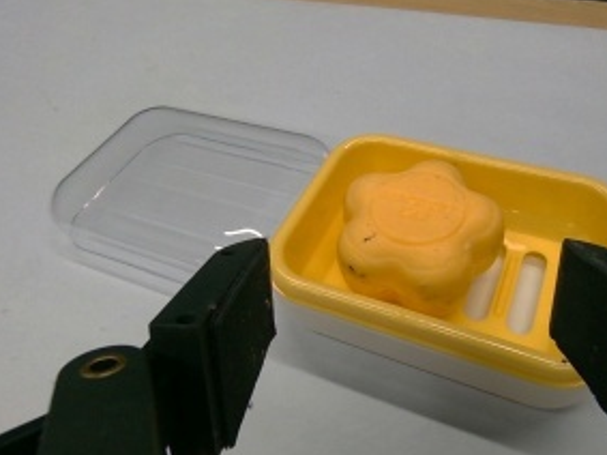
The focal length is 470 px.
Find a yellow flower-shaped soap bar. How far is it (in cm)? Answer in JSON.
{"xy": [421, 235], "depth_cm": 16.6}
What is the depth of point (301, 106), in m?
0.296
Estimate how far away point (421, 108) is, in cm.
28.7
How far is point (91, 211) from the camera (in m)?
0.252
